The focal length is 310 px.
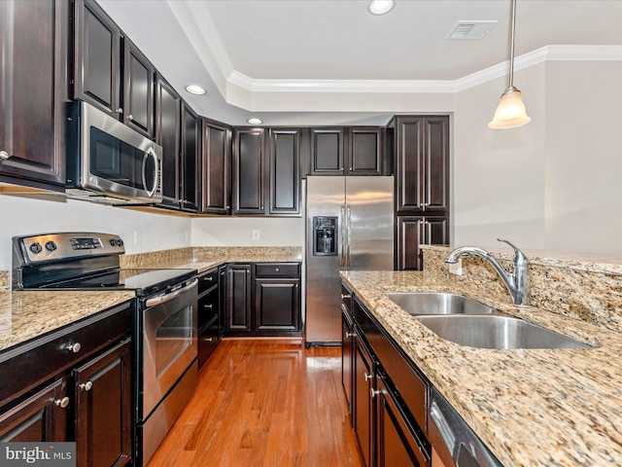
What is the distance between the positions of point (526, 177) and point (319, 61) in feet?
6.51

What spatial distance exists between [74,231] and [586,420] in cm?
231

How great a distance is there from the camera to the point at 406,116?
10.1ft

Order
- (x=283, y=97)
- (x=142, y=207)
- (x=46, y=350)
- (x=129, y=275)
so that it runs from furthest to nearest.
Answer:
(x=283, y=97) > (x=142, y=207) > (x=129, y=275) > (x=46, y=350)

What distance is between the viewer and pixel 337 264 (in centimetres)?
309

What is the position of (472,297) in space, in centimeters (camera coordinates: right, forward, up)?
(74, 141, -29)

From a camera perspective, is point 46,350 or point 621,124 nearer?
point 46,350

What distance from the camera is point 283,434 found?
1.79 meters

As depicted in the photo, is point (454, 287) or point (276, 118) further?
point (276, 118)

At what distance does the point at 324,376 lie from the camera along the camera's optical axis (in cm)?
249

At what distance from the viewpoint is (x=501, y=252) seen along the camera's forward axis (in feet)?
4.66

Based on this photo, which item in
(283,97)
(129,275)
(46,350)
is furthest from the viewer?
(283,97)

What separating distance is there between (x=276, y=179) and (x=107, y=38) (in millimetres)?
1945

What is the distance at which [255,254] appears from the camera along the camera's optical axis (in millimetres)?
3768

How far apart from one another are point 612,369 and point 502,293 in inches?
29.6

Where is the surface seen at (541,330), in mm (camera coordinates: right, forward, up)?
(752, 1002, -315)

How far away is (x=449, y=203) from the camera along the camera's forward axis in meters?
3.10

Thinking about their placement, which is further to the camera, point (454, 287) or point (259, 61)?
point (259, 61)

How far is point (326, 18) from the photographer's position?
208 cm

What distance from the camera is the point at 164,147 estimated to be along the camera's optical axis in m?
2.37

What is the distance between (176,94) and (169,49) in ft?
2.08

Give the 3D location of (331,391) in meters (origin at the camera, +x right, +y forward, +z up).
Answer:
(0.15, 2.25, -1.15)

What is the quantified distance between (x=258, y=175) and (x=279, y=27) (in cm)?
152
